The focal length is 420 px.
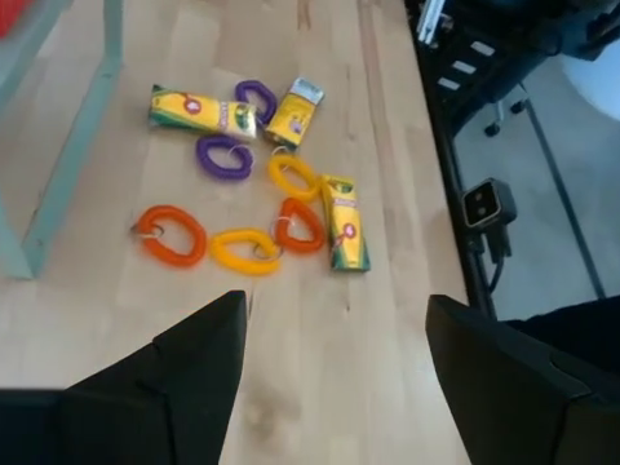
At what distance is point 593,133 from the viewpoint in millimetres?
2676

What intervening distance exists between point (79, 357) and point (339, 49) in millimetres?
464

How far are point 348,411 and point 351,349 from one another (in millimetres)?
49

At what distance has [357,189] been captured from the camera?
0.44 m

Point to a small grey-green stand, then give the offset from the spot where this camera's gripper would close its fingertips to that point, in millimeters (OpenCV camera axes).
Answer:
[65, 187], offset (-190, -54, 196)

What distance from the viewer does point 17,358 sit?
24.5 cm

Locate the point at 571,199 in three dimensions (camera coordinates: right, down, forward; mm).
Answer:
(1345, -170, 2190)

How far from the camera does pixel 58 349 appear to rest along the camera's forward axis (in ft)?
0.84

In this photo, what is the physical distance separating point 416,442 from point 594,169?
2682 mm

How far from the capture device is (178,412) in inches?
2.45

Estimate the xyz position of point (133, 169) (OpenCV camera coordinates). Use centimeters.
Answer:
(-14.5, -5.1, 33.8)

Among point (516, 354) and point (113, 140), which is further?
point (113, 140)

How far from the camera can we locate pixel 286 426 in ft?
0.97

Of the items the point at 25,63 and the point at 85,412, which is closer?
the point at 85,412

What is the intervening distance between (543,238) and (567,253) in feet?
0.48

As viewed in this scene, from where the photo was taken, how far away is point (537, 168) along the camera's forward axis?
7.186ft

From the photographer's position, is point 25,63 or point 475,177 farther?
point 475,177

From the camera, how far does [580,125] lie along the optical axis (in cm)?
264.7
